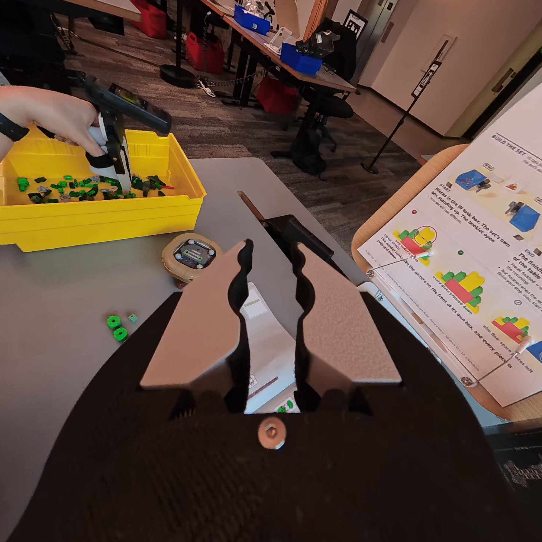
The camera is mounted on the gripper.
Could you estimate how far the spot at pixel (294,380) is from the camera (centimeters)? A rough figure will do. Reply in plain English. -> From where the picture was taken, the spot at pixel (294,380) is about 39 cm away.
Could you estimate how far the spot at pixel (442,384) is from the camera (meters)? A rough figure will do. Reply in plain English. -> The camera sees the spot at pixel (442,384) at a depth of 0.06 m.
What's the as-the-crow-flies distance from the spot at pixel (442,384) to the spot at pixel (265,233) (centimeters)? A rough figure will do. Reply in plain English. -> The 3D distance between the spot at pixel (442,384) and the spot at pixel (265,233) comes to 54 cm.
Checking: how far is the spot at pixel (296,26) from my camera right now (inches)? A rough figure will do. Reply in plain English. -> The spot at pixel (296,26) lies at roughly 71 in from the camera.
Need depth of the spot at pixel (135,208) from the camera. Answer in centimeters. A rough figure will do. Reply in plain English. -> The z-distance from the camera to the spot at pixel (135,208) is 40 cm.
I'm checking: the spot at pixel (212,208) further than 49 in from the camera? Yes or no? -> no
